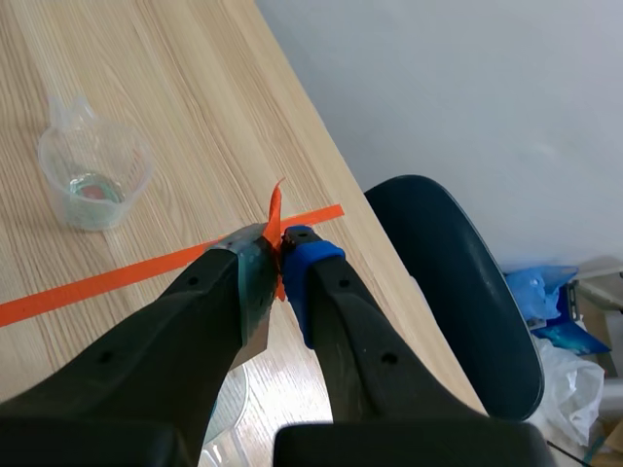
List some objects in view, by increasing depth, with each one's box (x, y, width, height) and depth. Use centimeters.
clear plastic cup: [200, 366, 49, 101], 33.7 cm
clear plastic cup: [38, 96, 115, 135], 42.5 cm
blue plastic bag: [505, 267, 73, 54], 167.0 cm
white plastic bag: [534, 339, 71, 107], 168.1 cm

